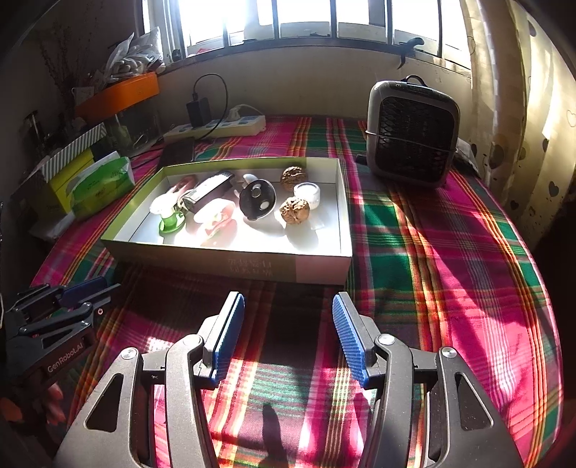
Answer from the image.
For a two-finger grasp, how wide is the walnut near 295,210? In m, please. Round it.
about 0.03m
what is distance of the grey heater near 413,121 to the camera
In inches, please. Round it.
about 8in
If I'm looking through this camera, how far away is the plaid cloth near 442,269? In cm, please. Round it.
about 17cm
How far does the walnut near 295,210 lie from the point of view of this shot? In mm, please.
about 199mm
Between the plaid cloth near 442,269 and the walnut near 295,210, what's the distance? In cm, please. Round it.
about 15cm
